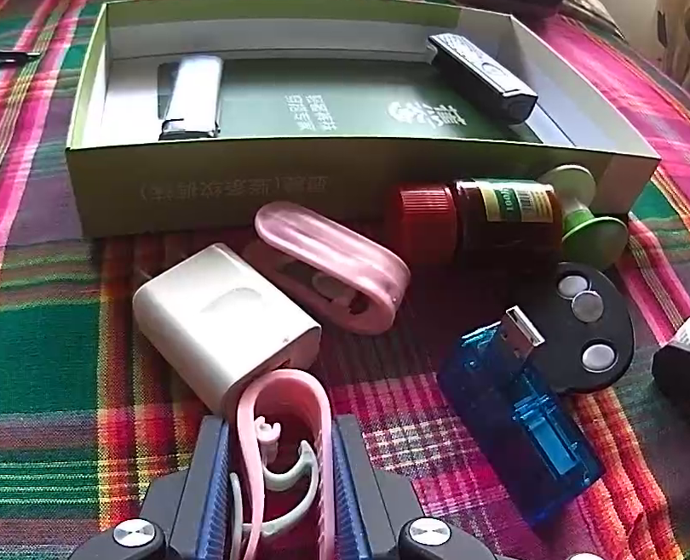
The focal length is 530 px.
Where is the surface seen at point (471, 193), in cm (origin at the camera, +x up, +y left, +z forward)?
(2.7, -4.0, 16.0)

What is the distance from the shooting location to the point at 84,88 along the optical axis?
16.3 cm

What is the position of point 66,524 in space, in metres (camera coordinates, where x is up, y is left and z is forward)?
(-0.058, 0.064, 0.102)

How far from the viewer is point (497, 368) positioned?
5.16 inches

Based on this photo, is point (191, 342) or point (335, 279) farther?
point (335, 279)

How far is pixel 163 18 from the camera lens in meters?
0.236

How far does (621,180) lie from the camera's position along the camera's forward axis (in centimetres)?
20.8

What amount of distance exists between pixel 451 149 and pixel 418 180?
0.052 ft

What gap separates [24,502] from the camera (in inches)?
4.03

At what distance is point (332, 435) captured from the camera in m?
0.110

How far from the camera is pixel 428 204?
15.8 cm

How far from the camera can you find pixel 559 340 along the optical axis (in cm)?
14.9

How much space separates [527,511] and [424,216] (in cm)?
8.9

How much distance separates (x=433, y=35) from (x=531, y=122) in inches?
3.11

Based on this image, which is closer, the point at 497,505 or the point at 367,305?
the point at 497,505

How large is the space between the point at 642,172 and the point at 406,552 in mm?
205

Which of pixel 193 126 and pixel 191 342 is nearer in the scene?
pixel 191 342

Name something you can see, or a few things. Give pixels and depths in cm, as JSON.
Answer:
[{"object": "black round disc", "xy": [587, 328], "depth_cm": 14.9}, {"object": "white charger block", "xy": [221, 328], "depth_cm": 12.4}, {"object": "red-capped jar", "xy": [480, 225], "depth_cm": 15.8}, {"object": "silver lighter", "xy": [191, 106], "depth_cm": 20.0}, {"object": "green open box", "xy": [344, 183], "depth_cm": 16.8}, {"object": "black remote", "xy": [485, 77], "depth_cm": 24.4}]
